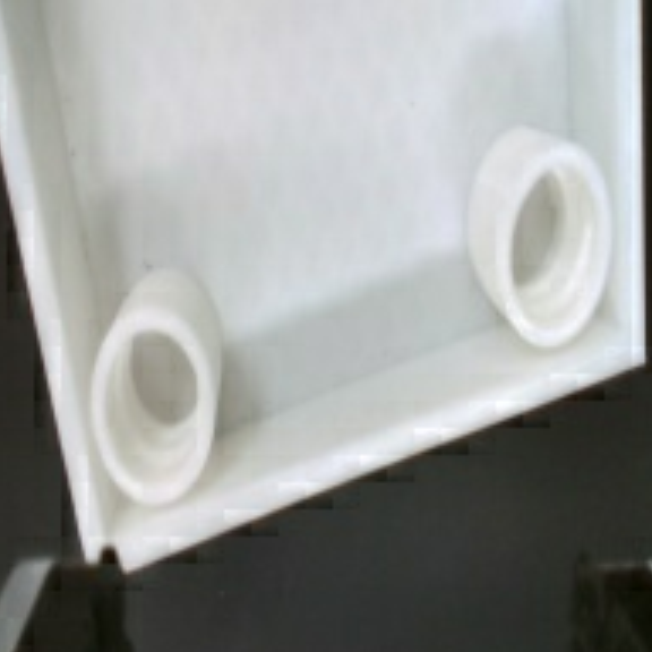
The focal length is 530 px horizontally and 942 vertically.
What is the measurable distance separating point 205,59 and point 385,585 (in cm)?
11.9

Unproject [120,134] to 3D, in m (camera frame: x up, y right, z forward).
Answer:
(0.032, -0.061, 0.157)

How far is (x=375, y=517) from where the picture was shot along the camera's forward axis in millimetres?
190

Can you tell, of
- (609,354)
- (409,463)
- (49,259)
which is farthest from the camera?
(409,463)

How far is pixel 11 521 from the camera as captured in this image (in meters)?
0.174

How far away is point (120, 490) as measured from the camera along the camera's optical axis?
0.155 meters

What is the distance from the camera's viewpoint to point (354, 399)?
6.68 inches

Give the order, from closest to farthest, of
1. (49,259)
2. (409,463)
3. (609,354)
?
(49,259), (609,354), (409,463)

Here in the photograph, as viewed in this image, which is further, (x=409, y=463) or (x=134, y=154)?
(x=409, y=463)

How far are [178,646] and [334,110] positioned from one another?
0.384 feet

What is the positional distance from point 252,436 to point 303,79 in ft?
0.211

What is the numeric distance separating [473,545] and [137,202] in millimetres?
133

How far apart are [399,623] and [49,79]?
153 mm

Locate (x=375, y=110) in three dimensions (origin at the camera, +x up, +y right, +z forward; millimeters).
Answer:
(37, 15, 165)

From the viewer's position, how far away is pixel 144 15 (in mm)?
153

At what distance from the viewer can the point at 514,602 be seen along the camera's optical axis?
0.203 metres

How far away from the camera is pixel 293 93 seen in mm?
161

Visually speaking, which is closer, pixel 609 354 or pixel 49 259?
pixel 49 259

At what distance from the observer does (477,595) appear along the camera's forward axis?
20.1 centimetres

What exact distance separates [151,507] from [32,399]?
49 millimetres

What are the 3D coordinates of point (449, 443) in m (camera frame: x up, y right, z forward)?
(-0.023, 0.043, 0.189)

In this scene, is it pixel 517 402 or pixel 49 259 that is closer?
pixel 49 259

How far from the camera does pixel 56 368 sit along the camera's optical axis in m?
0.137
